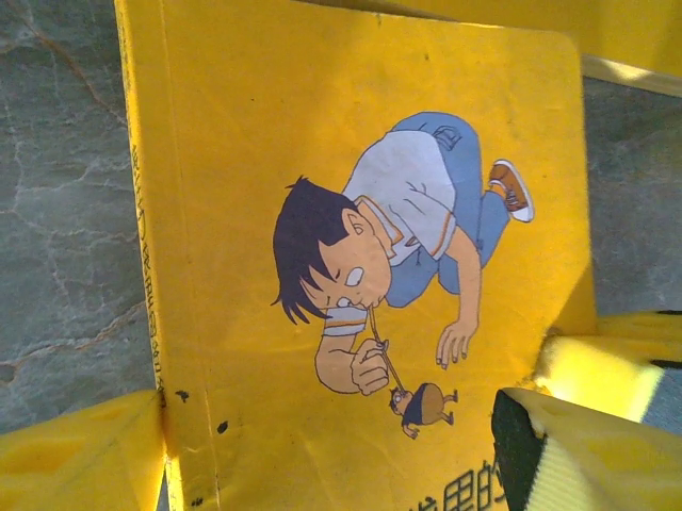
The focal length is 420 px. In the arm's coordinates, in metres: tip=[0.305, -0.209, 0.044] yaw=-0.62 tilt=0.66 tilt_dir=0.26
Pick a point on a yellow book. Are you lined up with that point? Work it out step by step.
Yellow book: at (360, 186)
Going straight down, the gripper lands at: (316, 394)
Gap right in the picture ≈ 0.015 m
Gap up in the picture ≈ 0.055 m
Picture right, in the arm's axes = (cos(yaw), sin(yaw)) = (cos(-0.62), sin(-0.62)) = (0.814, -0.581)
Picture up, in the arm's axes = (-sin(yaw), cos(yaw)) = (0.581, 0.814)
Move = gap right * picture right + gap up * picture up = 0.015 * (0.814, -0.581) + 0.055 * (0.581, 0.814) = (0.044, 0.036) m
Goal = tip + move = (0.305, -0.209) + (0.044, 0.036) = (0.349, -0.173) m
Length of the move = sqrt(0.044^2 + 0.036^2) = 0.057 m
Lined up (within 0.02 m)? 0.057 >= 0.02, so no
